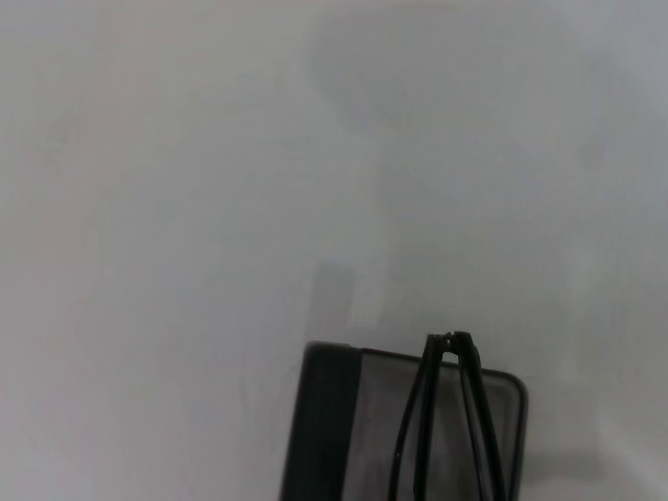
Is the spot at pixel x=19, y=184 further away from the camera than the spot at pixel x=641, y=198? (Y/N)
Y
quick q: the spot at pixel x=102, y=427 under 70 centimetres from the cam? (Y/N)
Y
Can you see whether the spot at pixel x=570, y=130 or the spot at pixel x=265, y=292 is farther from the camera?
the spot at pixel x=265, y=292
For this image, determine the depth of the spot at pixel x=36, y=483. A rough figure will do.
32 centimetres
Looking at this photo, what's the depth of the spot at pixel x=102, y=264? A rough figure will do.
33 centimetres
